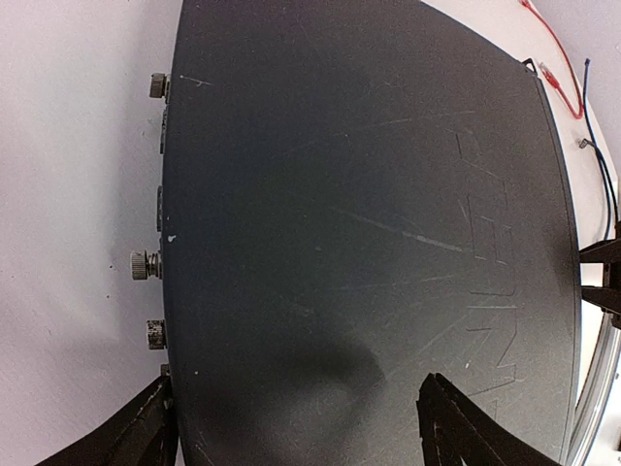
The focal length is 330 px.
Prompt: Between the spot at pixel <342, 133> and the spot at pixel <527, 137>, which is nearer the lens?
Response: spot at pixel <342, 133>

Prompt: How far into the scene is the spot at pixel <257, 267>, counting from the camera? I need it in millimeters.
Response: 94

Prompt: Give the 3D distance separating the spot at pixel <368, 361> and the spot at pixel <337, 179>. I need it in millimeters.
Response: 63

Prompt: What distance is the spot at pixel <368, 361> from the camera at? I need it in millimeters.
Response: 105

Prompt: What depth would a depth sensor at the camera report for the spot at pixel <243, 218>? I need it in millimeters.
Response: 95

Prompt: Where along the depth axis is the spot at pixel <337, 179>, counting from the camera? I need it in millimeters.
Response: 110

